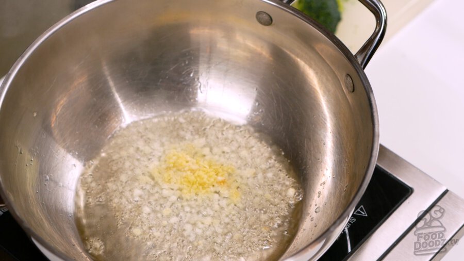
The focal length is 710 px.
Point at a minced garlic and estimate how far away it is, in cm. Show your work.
Position in the image: (195, 173)
Edges: (159, 163), (238, 185)
Size in the image = √((238 − 159)² + (185 − 163)²) = 82 px
Real size ≈ 6.5 cm
Distance = focal length × real size ÷ size in the image = 710 × 6.5 ÷ 82 = 56.3 cm
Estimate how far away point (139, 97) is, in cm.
60.2
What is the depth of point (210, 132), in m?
0.593
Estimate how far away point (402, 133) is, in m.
0.611
